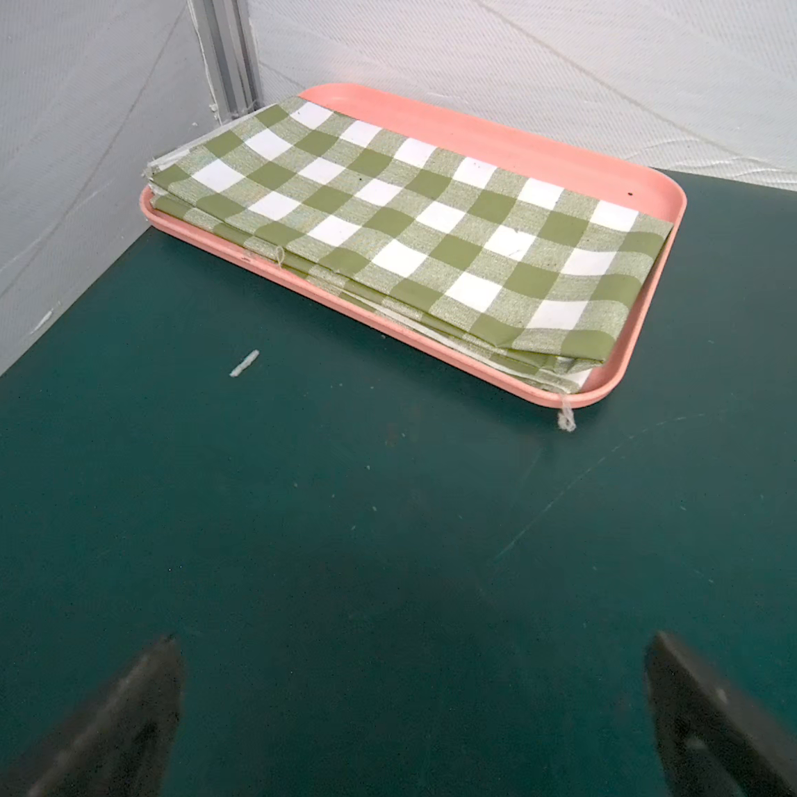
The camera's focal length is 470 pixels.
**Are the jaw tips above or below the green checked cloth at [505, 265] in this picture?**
below

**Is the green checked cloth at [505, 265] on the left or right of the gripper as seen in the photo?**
right

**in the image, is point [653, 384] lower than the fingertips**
no

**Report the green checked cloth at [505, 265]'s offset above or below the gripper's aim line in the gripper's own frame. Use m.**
0.039 meters up

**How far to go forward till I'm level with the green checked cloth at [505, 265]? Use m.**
around 0.193 meters

